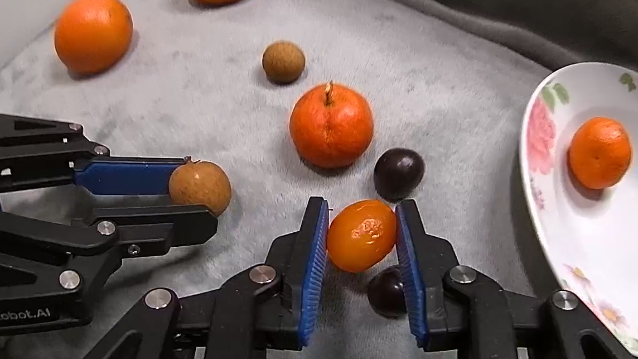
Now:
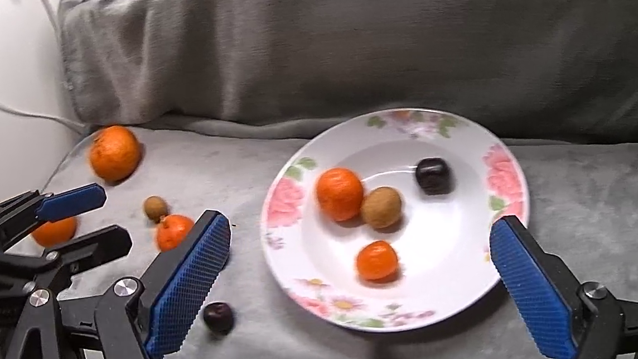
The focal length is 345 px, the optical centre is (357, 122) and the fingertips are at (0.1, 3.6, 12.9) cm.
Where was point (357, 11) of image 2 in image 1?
out of view
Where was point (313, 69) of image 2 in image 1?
out of view
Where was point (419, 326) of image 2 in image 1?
out of view
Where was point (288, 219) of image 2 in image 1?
[543, 163]
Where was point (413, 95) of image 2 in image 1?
out of view
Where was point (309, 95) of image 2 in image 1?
[557, 8]
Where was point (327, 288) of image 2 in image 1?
[590, 287]
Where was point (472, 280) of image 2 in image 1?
out of view
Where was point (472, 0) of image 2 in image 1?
out of view
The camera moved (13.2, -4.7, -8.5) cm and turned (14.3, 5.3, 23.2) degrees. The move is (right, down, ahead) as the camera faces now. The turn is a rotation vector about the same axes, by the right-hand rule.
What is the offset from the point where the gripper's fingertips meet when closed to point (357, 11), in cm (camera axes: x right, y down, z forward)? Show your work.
Same point in image 1: out of view, so can't triangulate
Estimated depth: about 24.0 cm
Right of the camera: about 0.0 cm
Down from the camera: about -8.0 cm
From the fingertips = (right, down, depth) - fingertips = (0.0, -8.0, 24.0) - (0.1, 3.6, 12.9) = (-0.1, -11.6, 11.1) cm
If I closed now, would that point be between the fingertips? no
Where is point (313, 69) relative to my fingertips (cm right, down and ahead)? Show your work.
Same point in image 1: out of view, so can't triangulate
Estimated depth: about 28.3 cm
Right of the camera = (x - centre x) * depth / focal length = (313 - 357) * 28.3 / 345 = -3.6 cm
Down from the camera = (y - centre y) * depth / focal length = (69 - 122) * 28.3 / 345 = -4.3 cm
From the fingertips = (right, down, depth) - fingertips = (-3.6, -4.3, 28.3) - (0.1, 3.6, 12.9) = (-3.7, -7.9, 15.4) cm
If I closed now, would that point be between the fingertips? no
